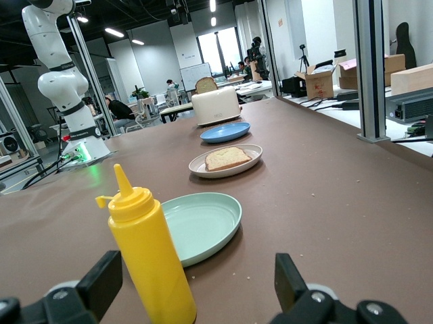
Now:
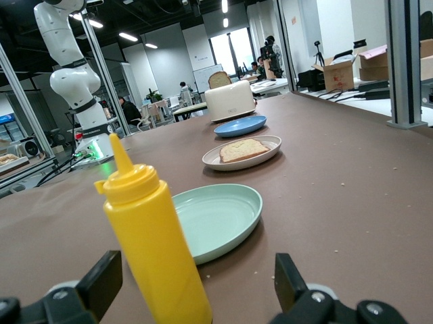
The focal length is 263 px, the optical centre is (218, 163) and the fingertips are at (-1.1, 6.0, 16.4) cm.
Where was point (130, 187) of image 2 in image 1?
[131, 208]
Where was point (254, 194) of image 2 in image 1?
[235, 203]
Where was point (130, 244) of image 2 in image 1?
[130, 254]
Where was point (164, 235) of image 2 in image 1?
[158, 246]
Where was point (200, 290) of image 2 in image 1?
[187, 289]
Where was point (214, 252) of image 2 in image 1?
[199, 256]
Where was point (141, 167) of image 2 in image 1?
[139, 190]
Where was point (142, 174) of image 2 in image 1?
[140, 197]
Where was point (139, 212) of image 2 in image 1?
[138, 228]
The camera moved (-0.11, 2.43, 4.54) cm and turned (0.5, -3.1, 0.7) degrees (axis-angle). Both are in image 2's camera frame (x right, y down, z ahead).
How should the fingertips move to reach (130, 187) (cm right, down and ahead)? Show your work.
Same point in image 1: (131, 208)
Lens distortion: small
With the camera's turn undone = (131, 208) rotated by (-0.5, 3.1, -0.7) degrees = (147, 211)
Disparity in y = 211 - 187 = 24 px
Pixels from centre = 211 - 163 = 48 px
Depth = (focal length * move down - pixels from centre * move ahead) / disparity = (263 * 2.43 - 48 * 4.54) / 24 = (639.09 - 217.92) / 24 = 421.17 / 24 = 17.5 cm
Right of the camera = (x - centre x) * depth / focal length = (130 - 218) * 17.5 / 263 = -5.9 cm
Down from the camera = (y - centre y) * depth / focal length = (187 - 163) * 17.5 / 263 = 1.6 cm
From the fingertips = (right, down, depth) - fingertips = (-5.9, 1.6, 17.5) - (-1.1, 6.0, 16.4) = (-4.8, -4.4, 1.1) cm
Between the fingers? no
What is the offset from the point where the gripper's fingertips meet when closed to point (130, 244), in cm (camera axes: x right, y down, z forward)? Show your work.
Same point in image 1: (130, 254)
Lens distortion: small
With the camera's turn undone = (130, 254) rotated by (-0.5, 3.1, -0.7) degrees = (146, 256)
Disparity in x = 146 - 130 = 16 px
Pixels from centre = 146 - 218 = -72 px
Depth = (focal length * move right - pixels from centre * move ahead) / disparity = (263 * (-0.11) - (-72) * 4.54) / 16 = (-28.93 - (-326.88)) / 16 = 297.95 / 16 = 18.6 cm
Right of the camera = (x - centre x) * depth / focal length = (130 - 218) * 18.6 / 263 = -6.2 cm
Down from the camera = (y - centre y) * depth / focal length = (244 - 163) * 18.6 / 263 = 5.7 cm
From the fingertips = (right, down, depth) - fingertips = (-6.2, 5.7, 18.6) - (-1.1, 6.0, 16.4) = (-5.1, -0.3, 2.2) cm
Between the fingers? no
